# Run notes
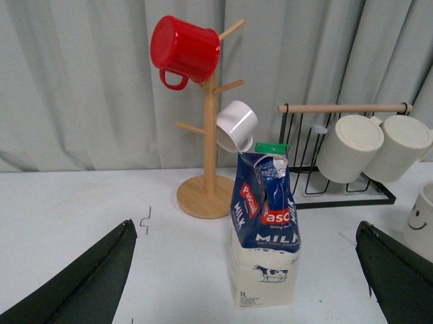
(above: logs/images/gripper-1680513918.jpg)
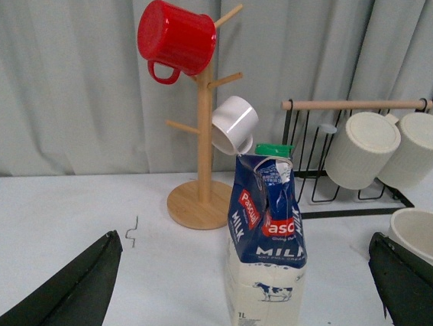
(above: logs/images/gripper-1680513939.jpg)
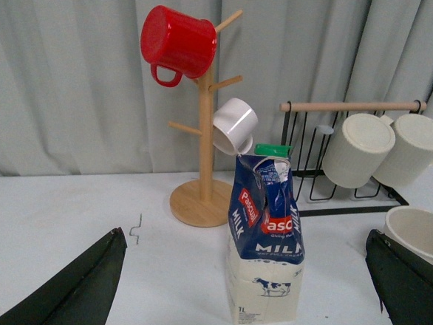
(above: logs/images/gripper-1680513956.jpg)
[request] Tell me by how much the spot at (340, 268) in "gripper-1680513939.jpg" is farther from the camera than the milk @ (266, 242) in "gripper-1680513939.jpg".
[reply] About 15.4 cm.
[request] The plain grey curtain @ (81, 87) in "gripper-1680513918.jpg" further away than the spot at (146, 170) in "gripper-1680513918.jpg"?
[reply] no
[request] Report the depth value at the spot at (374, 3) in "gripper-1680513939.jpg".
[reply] Looks like 47.4 cm.
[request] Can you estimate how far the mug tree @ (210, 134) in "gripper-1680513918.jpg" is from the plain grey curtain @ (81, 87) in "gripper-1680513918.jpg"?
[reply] Looks like 23.9 cm.
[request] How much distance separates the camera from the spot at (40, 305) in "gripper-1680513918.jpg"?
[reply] That's 6.1 cm.
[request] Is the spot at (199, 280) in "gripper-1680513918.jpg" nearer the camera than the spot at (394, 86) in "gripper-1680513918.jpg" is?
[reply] yes
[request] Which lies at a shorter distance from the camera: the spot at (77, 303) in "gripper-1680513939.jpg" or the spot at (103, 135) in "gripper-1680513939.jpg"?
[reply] The nearer one is the spot at (77, 303) in "gripper-1680513939.jpg".
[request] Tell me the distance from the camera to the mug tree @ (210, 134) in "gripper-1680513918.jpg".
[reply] Approximately 44.2 cm.
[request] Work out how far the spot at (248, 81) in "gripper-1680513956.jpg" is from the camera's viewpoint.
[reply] 49.6 cm from the camera.
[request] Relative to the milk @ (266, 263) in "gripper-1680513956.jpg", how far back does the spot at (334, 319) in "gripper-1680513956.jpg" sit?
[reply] Close to 6.4 cm.
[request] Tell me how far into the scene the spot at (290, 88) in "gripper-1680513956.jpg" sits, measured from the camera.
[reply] Around 52.8 cm.
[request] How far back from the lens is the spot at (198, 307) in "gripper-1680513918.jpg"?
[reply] I'd say 33.5 cm.
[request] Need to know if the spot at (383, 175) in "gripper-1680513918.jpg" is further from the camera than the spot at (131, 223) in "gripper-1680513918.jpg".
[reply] yes
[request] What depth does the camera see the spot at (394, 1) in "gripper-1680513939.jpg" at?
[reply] 45.6 cm or so.
